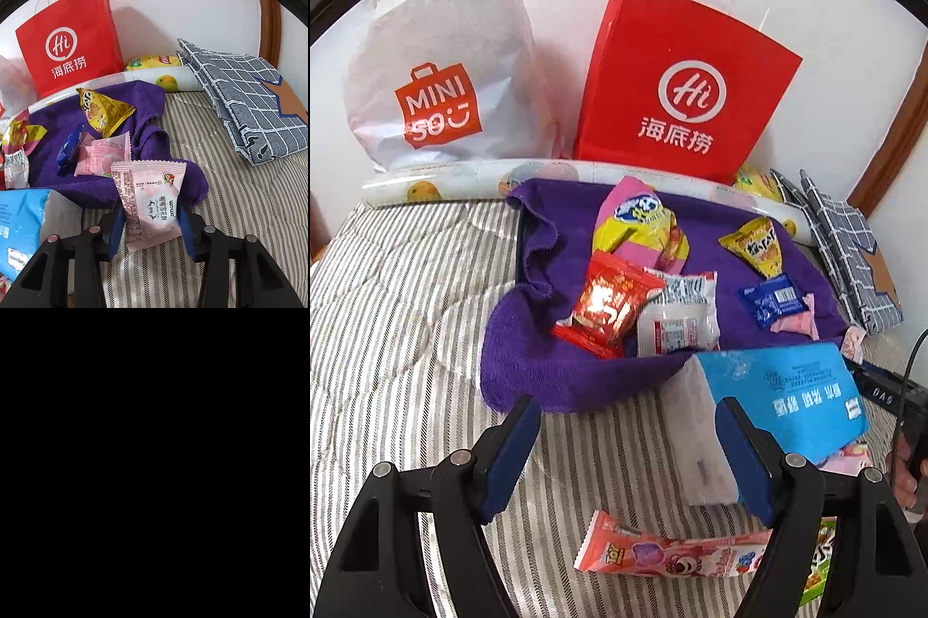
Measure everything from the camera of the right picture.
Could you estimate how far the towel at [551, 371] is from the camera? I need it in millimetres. 154 mm
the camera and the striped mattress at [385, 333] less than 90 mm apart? nope
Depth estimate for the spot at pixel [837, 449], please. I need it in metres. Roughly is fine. 0.14 m
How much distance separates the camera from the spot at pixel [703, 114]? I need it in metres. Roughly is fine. 0.29 m
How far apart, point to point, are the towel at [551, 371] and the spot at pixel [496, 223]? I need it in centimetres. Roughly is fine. 19 cm
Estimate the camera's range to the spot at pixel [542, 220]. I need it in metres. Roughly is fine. 0.25 m
